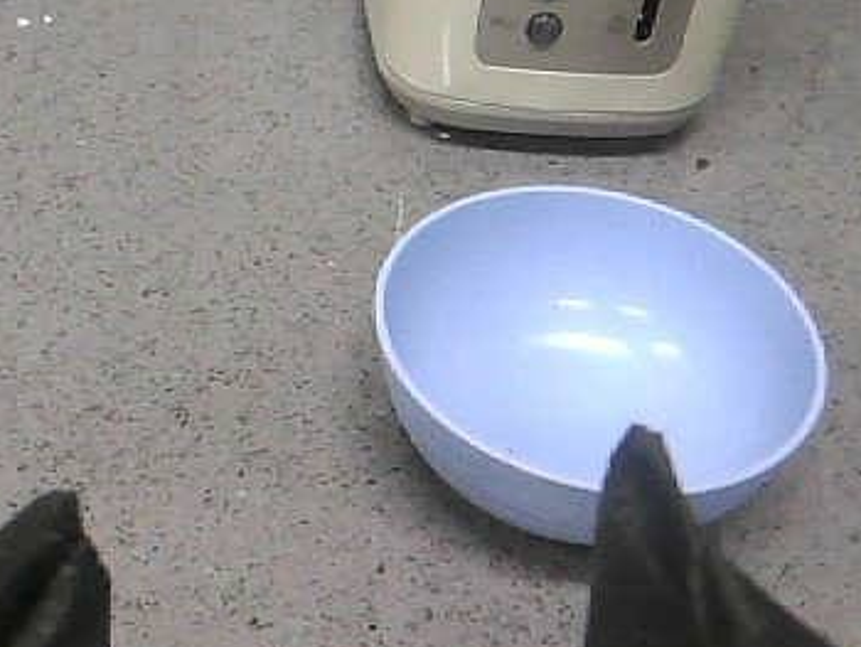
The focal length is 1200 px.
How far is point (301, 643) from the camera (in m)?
0.334
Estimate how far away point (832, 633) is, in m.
0.351
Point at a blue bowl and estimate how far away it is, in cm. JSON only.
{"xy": [549, 318], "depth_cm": 42.2}
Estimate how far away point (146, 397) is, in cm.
39.9
